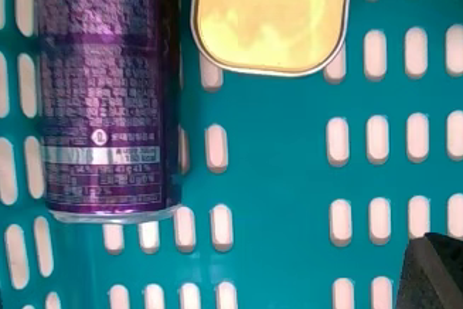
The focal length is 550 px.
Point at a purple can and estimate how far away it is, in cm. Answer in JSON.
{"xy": [108, 54], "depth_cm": 20.2}
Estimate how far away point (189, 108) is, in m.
0.252
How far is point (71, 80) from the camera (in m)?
0.204
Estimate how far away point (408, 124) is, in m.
0.248
